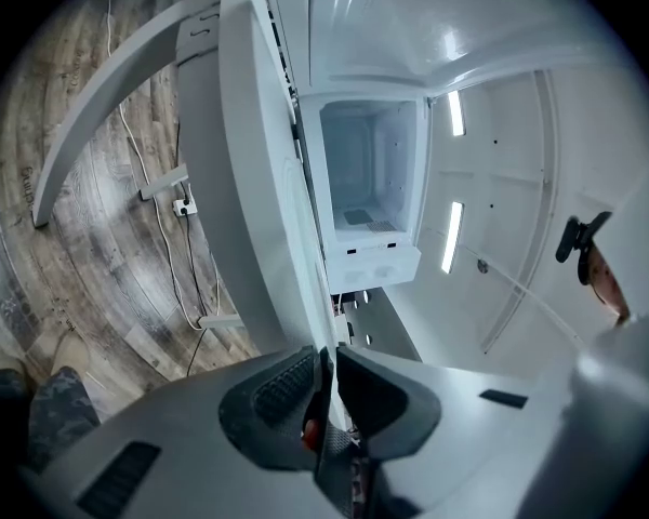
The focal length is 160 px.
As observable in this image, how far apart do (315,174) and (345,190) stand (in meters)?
0.280

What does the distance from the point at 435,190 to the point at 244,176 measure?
4.323 meters

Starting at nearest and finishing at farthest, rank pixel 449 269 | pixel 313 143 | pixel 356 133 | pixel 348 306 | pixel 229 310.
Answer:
pixel 313 143
pixel 356 133
pixel 229 310
pixel 449 269
pixel 348 306

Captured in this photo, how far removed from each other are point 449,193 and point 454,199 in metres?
0.205

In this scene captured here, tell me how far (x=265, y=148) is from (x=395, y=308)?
12.082 ft

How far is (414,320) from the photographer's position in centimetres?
289.7

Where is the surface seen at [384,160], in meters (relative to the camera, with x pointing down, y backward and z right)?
(-0.295, -0.427, 0.176)

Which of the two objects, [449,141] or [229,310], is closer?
[229,310]

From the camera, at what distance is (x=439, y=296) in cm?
305.3

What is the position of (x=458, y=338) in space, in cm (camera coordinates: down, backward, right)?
(144.6, -229.2, 245.6)

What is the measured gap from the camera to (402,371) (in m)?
0.061

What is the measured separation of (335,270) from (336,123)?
42.6 centimetres

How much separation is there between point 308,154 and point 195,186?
0.214m

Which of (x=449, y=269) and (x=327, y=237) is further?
(x=449, y=269)

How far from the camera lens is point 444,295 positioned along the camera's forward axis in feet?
9.783

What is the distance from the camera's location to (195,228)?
0.823 metres

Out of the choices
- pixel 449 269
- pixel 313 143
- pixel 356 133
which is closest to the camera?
pixel 313 143

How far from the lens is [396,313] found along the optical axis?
3164mm

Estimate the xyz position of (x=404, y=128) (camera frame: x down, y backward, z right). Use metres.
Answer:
(-0.275, -0.267, 0.163)

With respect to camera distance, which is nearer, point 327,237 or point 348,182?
point 327,237

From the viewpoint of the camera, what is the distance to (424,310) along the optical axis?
2997 millimetres

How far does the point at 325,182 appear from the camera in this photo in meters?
0.284

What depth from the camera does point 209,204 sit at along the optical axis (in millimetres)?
93
